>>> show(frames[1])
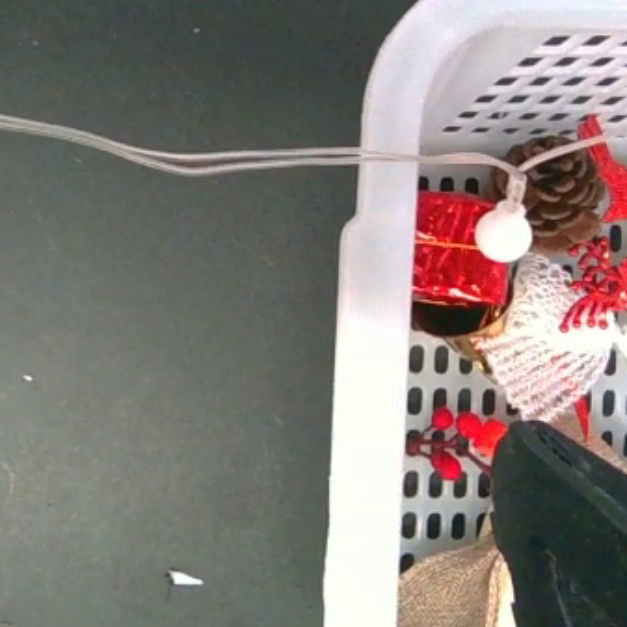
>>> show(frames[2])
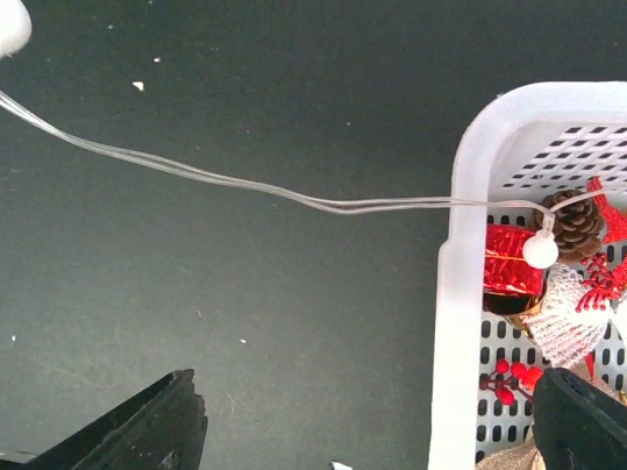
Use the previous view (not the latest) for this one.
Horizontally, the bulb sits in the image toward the right.
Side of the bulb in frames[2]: right.
